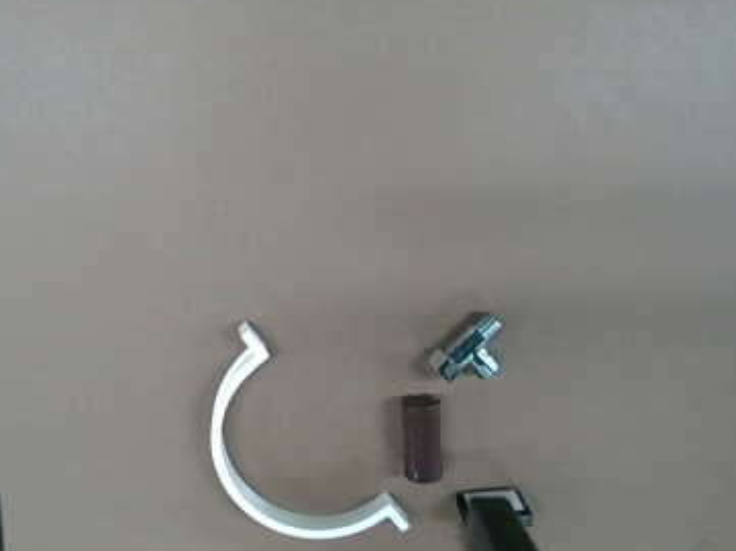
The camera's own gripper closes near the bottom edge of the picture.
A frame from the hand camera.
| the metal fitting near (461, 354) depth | 586 mm. |
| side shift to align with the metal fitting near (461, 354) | Right by 142 mm. |
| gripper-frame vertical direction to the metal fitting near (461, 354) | Down. |
